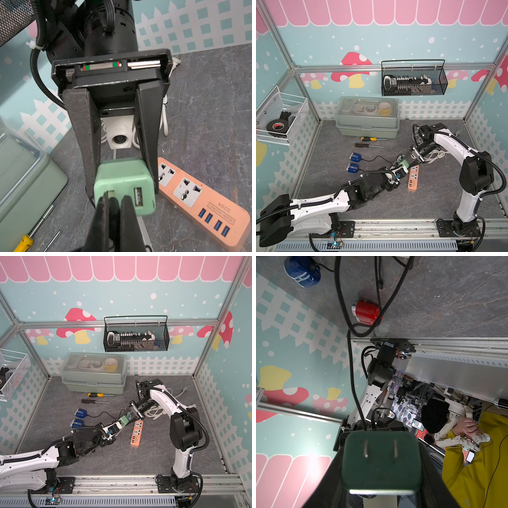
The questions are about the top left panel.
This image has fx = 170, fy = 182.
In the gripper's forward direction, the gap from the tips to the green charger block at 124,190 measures 1.4 cm.
